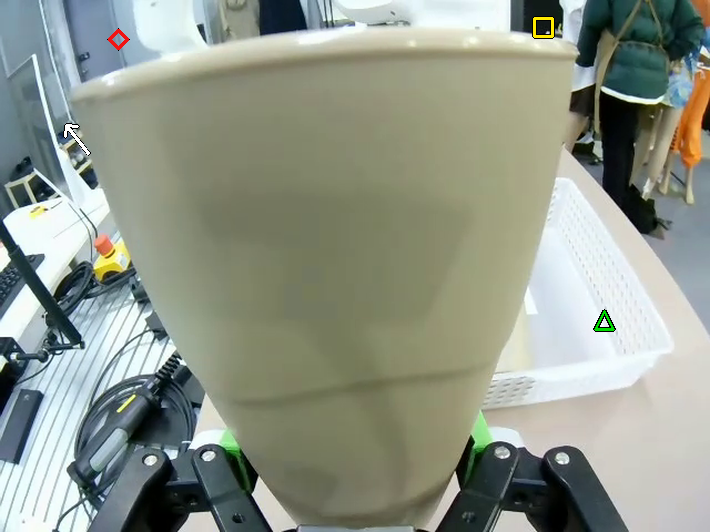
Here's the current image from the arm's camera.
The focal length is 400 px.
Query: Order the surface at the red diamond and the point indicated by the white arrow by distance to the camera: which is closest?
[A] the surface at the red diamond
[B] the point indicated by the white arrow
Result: B
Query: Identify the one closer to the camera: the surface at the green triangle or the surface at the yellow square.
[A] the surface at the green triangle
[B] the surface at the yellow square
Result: A
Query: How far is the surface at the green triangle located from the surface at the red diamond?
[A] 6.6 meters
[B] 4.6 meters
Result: B
